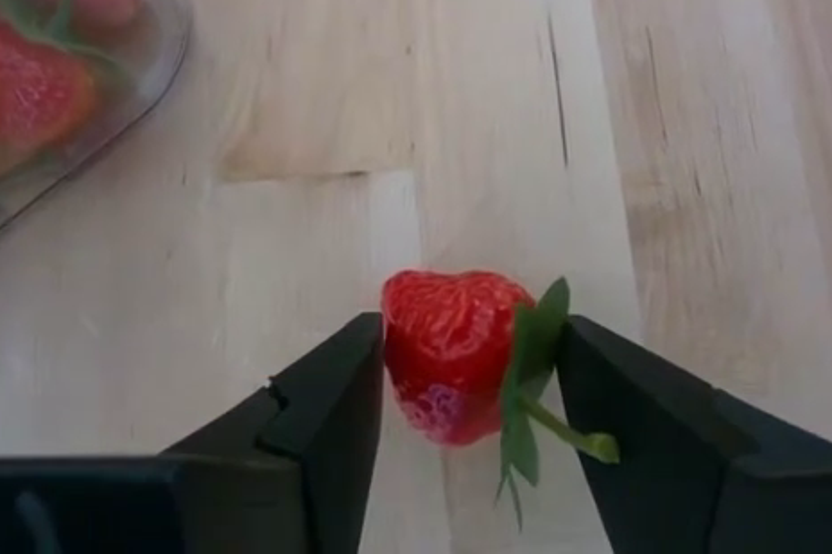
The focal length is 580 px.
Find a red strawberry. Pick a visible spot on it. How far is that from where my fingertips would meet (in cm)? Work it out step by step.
Where the fingertips would meet: at (473, 338), depth: about 11.0 cm
Red strawberry: at (447, 312), depth: about 10.2 cm
Forward = object depth - fingertip depth = 10.2 - 11.0 = -0.8 cm
Right of the fingertips: about -0.5 cm
Down from the fingertips: about -0.6 cm
Straight-line distance = sqrt(forward^2 + right^2 + down^2) = sqrt((-0.8)^2 + (-0.5)^2 + (-0.6)^2) = 1.1 cm
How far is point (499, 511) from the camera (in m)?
0.117
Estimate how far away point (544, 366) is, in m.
0.104
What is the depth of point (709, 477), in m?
0.060
